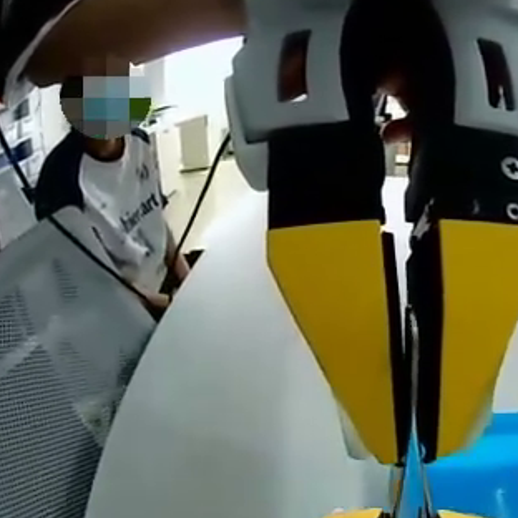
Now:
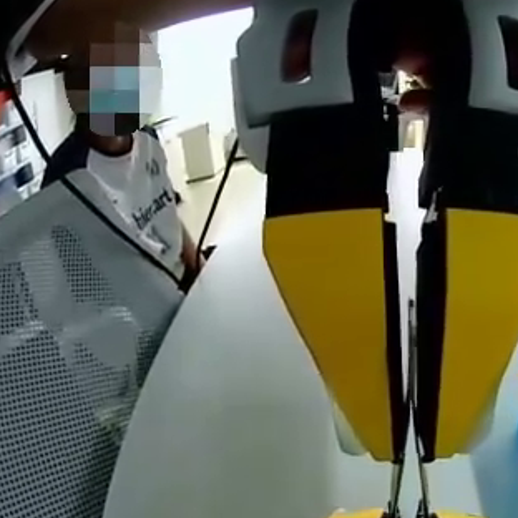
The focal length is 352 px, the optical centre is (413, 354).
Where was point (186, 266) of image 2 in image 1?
[169, 269]
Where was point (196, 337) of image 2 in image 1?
[164, 366]
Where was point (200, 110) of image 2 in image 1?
[200, 100]
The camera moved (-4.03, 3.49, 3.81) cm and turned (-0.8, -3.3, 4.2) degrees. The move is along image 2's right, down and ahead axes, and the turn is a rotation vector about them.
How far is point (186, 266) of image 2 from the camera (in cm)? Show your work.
Match in image 1: (169, 269)
Lens distortion: too large to triangulate
Depth ≈ 73.6 cm
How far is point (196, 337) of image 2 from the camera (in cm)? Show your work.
Match in image 1: (164, 366)
Lens distortion: too large to triangulate
Depth ≈ 22.7 cm
